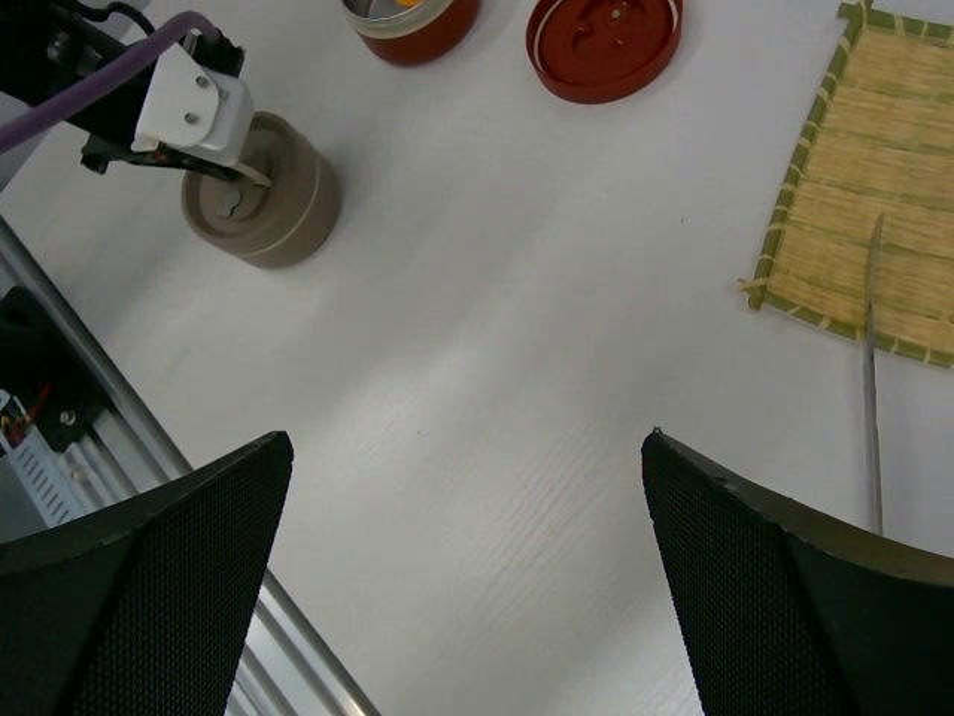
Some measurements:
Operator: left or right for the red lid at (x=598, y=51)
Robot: Right for the red lid at (x=598, y=51).
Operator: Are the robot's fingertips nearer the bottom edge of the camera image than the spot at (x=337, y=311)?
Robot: Yes.
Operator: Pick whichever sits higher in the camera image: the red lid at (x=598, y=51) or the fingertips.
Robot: The red lid at (x=598, y=51) is higher in the camera image.
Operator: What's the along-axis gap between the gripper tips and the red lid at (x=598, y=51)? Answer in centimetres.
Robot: It's 38.9 centimetres.
